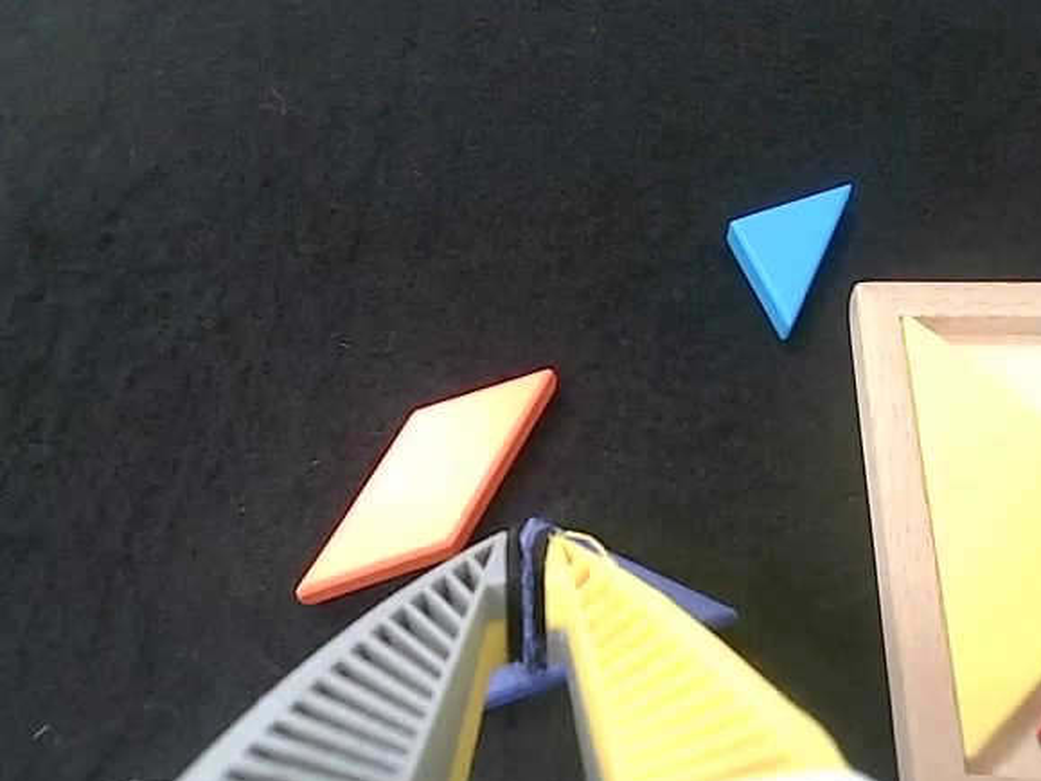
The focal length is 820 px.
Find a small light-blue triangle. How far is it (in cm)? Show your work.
Pixel: (791, 249)
Edges: (729, 224), (821, 264)
Size in the image = √((821 - 729)² + (264 - 224)²) = 100 px
Physical size ≈ 2.5 cm
Depth = focal length × physical size / size in the image = 820 × 2.5 / 100 = 20.5 cm
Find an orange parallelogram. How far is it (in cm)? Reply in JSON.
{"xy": [432, 483], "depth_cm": 18.6}
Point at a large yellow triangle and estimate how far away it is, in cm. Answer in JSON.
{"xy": [1016, 540], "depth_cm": 16.8}
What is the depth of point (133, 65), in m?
0.267
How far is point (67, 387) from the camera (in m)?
0.216
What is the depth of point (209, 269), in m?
0.227
